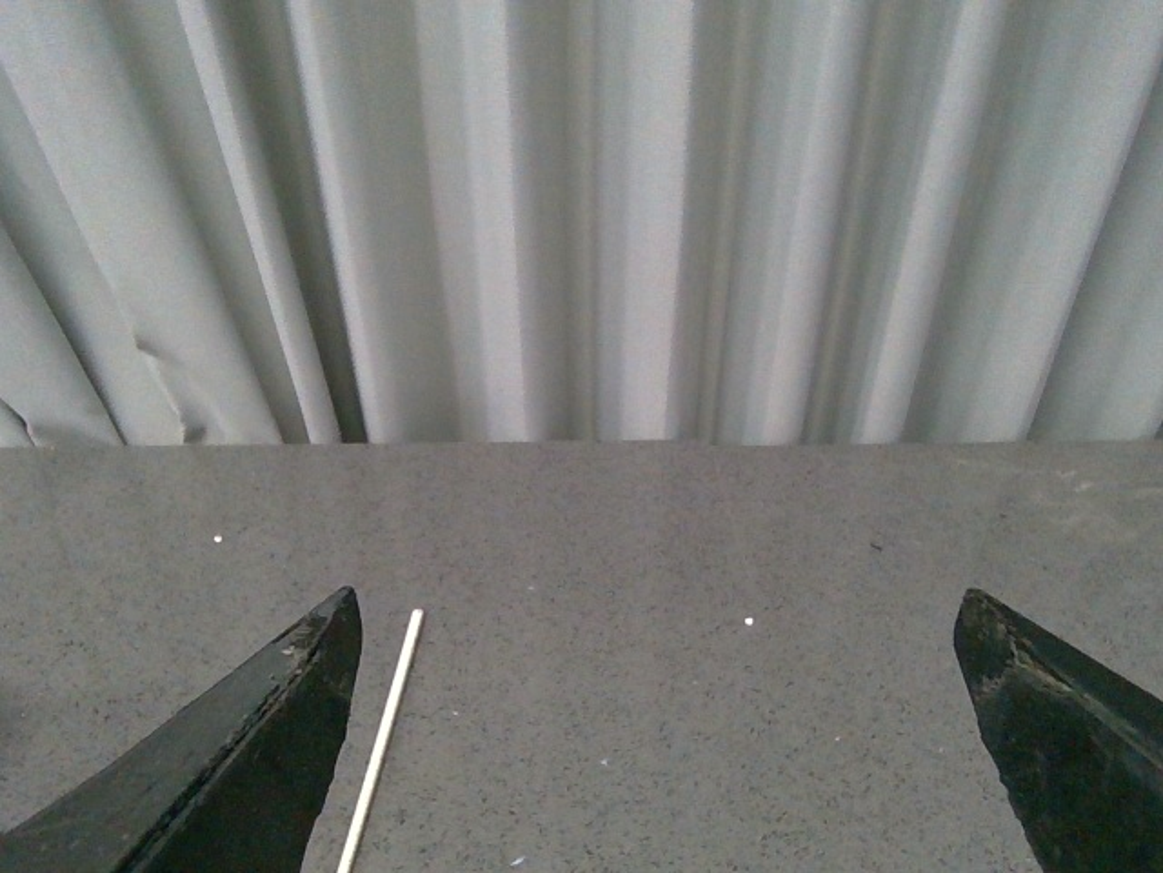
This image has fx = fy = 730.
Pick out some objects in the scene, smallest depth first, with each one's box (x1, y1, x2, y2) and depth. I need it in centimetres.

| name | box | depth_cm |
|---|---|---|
| white stick | [338, 609, 423, 873] | 43.4 |
| gray curtain | [0, 0, 1163, 446] | 57.8 |

